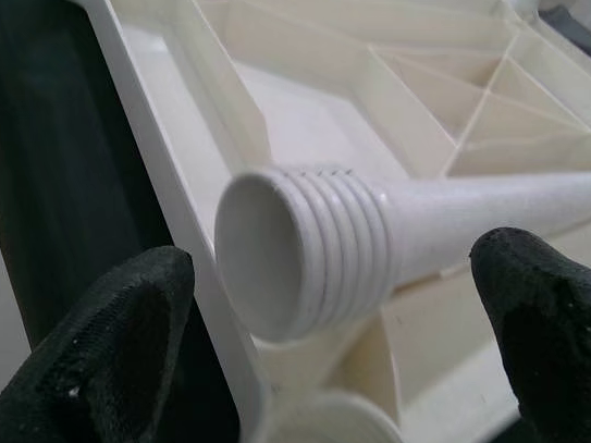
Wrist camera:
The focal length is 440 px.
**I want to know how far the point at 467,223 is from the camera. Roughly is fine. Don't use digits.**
thirteen centimetres

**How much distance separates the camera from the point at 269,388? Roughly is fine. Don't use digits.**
eleven centimetres

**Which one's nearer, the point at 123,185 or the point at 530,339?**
the point at 530,339

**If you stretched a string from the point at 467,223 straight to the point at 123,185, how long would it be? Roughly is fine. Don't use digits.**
fourteen centimetres

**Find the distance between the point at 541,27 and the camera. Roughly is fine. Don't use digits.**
forty-two centimetres

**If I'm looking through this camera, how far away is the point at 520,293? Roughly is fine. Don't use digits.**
eight centimetres

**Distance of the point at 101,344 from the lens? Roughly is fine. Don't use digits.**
seven centimetres

